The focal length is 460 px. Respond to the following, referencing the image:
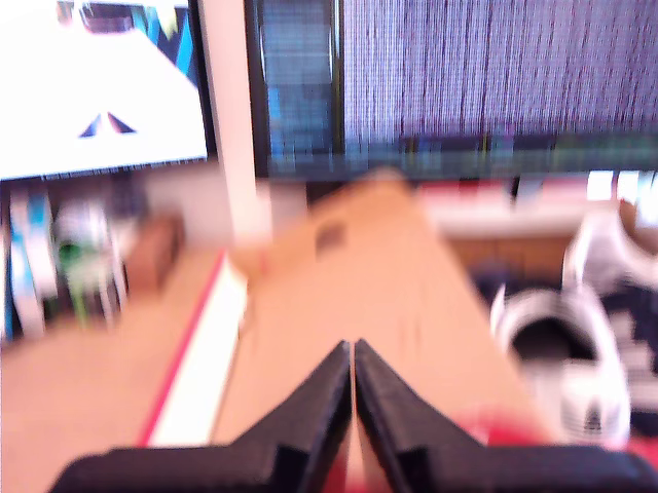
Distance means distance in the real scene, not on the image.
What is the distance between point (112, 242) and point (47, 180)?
8.3cm

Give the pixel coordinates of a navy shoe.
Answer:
[576, 359]

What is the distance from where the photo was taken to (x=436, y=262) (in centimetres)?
36.2

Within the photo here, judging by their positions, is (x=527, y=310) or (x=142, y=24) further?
(x=142, y=24)

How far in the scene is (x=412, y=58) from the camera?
1.566ft

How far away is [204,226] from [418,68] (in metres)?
0.340

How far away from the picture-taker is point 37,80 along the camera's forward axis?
422 millimetres

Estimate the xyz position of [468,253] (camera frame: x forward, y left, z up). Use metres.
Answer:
(0.494, -0.136, 0.003)

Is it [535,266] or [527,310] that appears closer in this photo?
[527,310]

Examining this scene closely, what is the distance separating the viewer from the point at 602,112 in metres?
0.503

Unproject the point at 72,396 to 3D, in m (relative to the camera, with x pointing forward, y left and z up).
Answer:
(0.367, 0.210, -0.111)

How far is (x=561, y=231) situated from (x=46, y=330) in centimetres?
52.2

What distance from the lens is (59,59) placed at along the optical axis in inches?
16.89

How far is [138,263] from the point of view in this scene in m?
0.474

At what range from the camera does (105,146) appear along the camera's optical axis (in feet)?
1.553

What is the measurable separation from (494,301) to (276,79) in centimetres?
31.1

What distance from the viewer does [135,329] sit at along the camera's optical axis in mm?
455
